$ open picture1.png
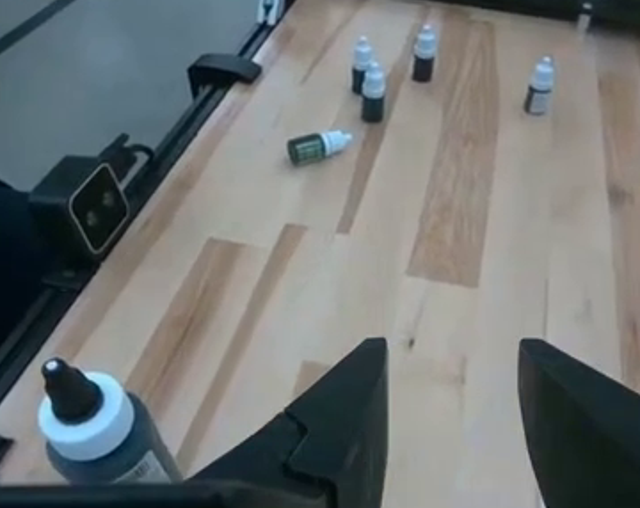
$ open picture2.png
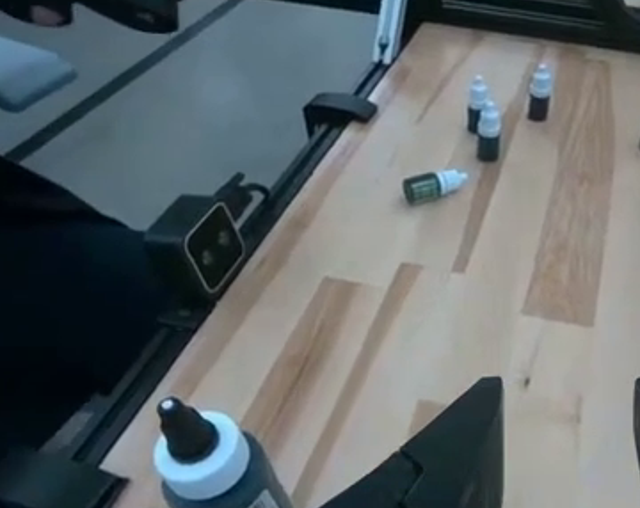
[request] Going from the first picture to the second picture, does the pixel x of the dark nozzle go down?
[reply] No.
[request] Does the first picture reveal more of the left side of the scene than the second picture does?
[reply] No.
